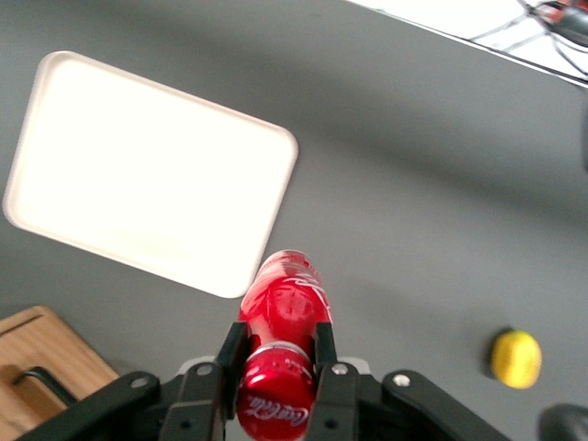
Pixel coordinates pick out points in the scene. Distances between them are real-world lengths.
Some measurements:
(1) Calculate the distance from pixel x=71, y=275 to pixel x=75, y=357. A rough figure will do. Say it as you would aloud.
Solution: One hundred twenty-one millimetres.
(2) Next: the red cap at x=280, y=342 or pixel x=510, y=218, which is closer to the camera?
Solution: The red cap at x=280, y=342.
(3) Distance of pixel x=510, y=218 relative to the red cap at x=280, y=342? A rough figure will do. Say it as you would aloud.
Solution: Five hundred twenty-two millimetres.
